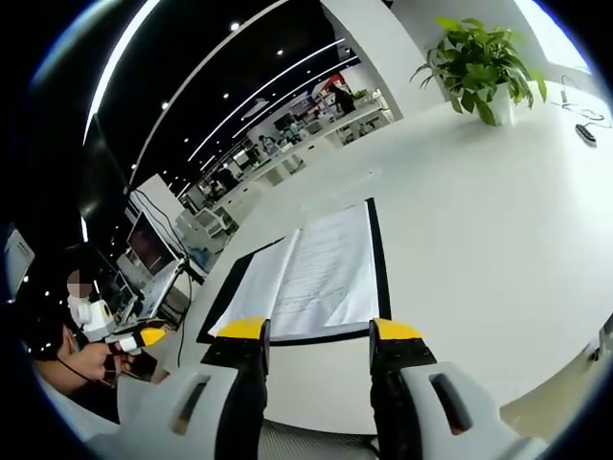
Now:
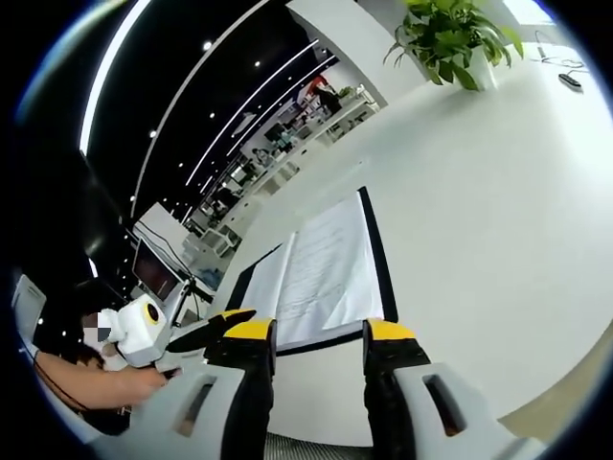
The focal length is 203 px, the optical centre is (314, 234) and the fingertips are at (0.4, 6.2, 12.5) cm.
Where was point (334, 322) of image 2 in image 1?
[335, 321]
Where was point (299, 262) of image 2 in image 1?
[302, 259]
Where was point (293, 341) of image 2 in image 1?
[293, 334]
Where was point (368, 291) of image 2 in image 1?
[369, 297]
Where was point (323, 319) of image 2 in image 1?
[324, 317]
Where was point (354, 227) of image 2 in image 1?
[360, 235]
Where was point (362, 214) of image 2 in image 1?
[368, 224]
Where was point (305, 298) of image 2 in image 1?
[306, 295]
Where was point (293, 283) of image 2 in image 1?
[295, 279]
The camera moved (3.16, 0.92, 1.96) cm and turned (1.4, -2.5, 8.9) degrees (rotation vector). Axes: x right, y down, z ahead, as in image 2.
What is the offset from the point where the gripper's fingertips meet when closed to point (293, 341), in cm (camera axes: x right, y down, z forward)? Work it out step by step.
Same point in image 1: (293, 334)
Lens distortion: too large to triangulate
Depth ≈ 24.3 cm
Right of the camera ≈ -2.8 cm
Down from the camera ≈ 14.4 cm
Offset = (right, down, depth) - fingertips = (-2.8, 14.4, 24.3) - (0.4, 6.2, 12.5) = (-3.2, 8.2, 11.8) cm
Is that point where the fingertips would close? no
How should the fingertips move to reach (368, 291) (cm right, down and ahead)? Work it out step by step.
Same point in image 1: (369, 297)
Lens distortion: too large to triangulate
Depth ≈ 21.6 cm
Right of the camera ≈ 6.1 cm
Down from the camera ≈ 6.5 cm
Offset = (right, down, depth) - fingertips = (6.1, 6.5, 21.6) - (0.4, 6.2, 12.5) = (5.7, 0.3, 9.1) cm
Is that point where the fingertips would close? no
